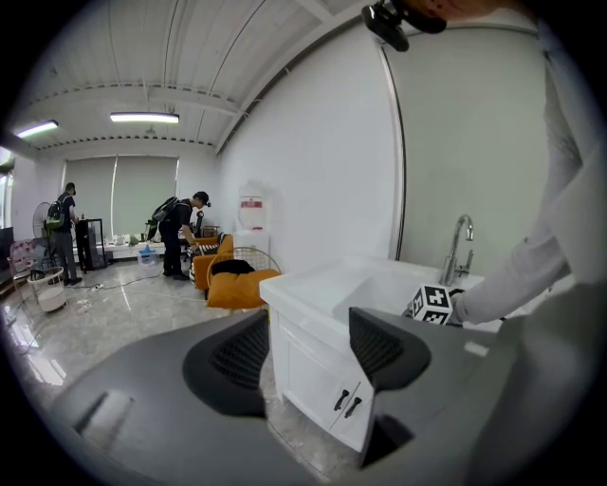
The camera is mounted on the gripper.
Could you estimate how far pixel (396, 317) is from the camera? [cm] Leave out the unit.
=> 6.6
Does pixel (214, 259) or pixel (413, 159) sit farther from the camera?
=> pixel (214, 259)
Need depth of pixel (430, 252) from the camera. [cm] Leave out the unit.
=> 58.5
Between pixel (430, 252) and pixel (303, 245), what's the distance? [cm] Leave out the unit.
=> 77.3
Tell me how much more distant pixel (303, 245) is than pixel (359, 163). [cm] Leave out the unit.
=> 35.1
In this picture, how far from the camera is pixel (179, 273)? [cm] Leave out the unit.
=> 177.8
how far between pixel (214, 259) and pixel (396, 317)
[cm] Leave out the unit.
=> 113.6
